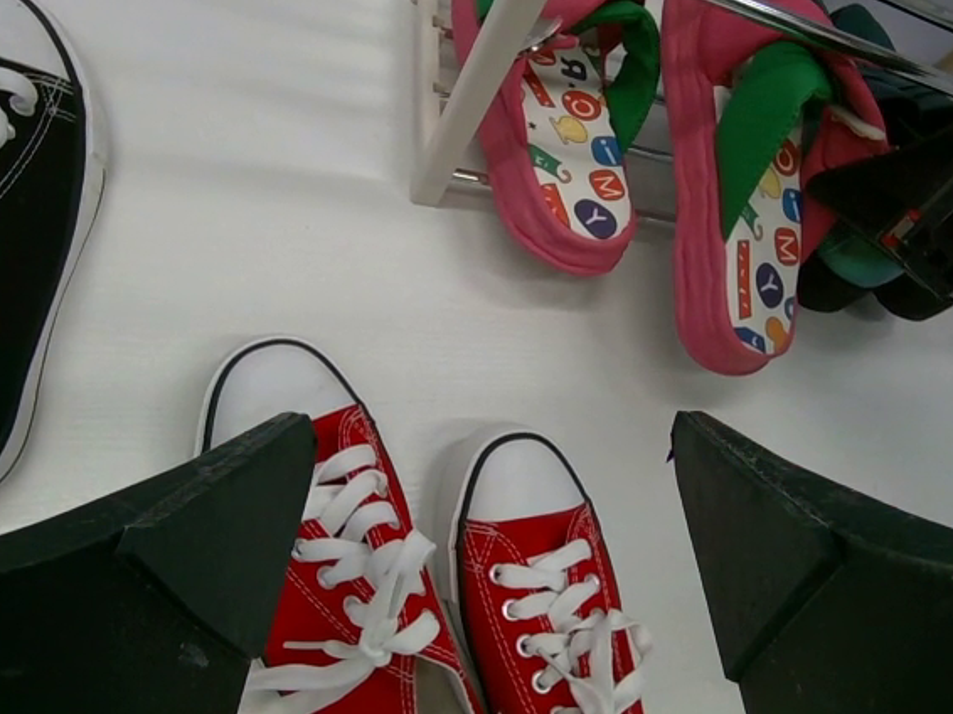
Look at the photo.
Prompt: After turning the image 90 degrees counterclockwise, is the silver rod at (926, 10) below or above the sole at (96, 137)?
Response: Above.

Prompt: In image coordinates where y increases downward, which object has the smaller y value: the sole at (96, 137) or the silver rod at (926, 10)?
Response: The silver rod.

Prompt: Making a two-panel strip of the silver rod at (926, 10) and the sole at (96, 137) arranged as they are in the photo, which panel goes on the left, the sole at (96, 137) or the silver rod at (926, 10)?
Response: The sole.

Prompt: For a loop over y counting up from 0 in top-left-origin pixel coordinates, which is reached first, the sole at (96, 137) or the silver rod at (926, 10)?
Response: The silver rod.

